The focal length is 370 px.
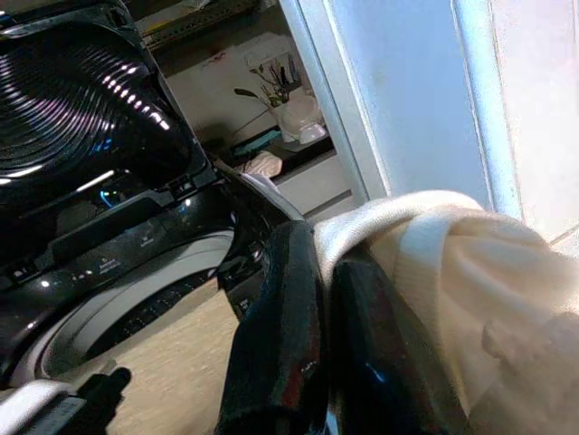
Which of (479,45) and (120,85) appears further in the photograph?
(120,85)

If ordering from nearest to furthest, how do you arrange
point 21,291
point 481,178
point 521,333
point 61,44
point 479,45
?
1. point 521,333
2. point 479,45
3. point 481,178
4. point 61,44
5. point 21,291

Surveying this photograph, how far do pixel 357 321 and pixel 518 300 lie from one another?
0.040 metres

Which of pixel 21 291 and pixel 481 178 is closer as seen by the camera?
pixel 481 178

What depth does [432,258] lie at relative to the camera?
8.1cm

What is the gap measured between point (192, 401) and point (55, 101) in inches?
20.16

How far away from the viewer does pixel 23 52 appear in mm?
557

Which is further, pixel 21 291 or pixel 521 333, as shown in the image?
pixel 21 291

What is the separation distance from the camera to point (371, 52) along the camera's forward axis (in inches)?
10.58

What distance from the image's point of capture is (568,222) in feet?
0.761

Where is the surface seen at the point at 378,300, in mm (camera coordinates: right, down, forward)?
(16, 15, 66)

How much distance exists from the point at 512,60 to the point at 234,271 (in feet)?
1.086

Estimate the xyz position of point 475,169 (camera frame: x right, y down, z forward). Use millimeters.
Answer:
(116, -28, 227)

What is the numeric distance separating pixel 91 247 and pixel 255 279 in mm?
478

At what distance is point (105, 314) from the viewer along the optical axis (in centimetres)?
81.8

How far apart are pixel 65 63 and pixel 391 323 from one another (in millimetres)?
694

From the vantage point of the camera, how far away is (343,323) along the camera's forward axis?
66 mm

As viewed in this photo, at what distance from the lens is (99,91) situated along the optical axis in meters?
0.609

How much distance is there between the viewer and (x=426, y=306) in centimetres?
7.8

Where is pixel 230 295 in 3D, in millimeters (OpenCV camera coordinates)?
(-66, 91, 412)

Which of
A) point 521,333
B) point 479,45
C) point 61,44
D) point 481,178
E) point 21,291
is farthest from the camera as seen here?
point 21,291

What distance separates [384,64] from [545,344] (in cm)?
23.4

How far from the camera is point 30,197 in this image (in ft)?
2.006
